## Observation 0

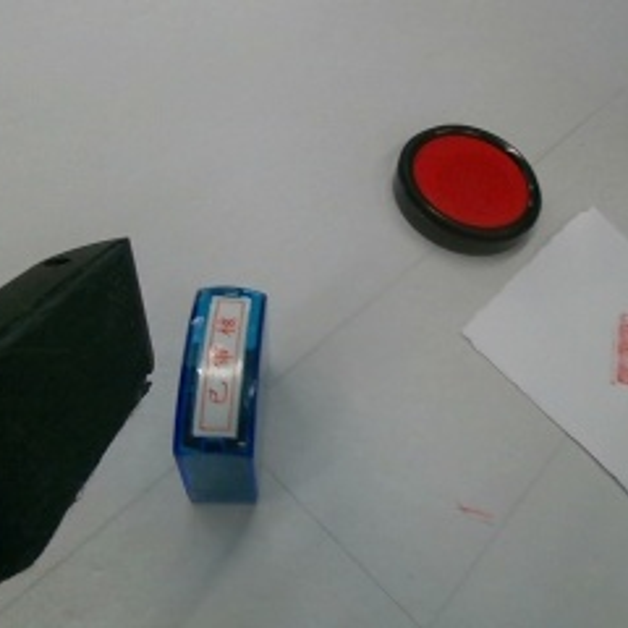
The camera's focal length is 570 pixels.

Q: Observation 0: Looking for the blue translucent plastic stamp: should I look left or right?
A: left
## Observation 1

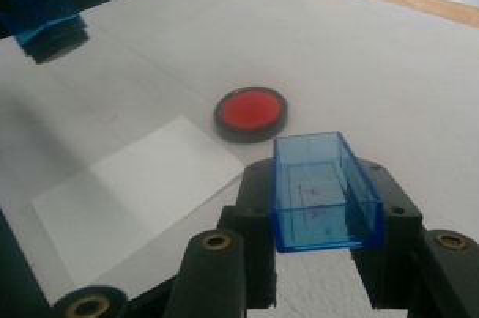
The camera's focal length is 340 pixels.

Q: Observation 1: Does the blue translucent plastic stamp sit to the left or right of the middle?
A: right
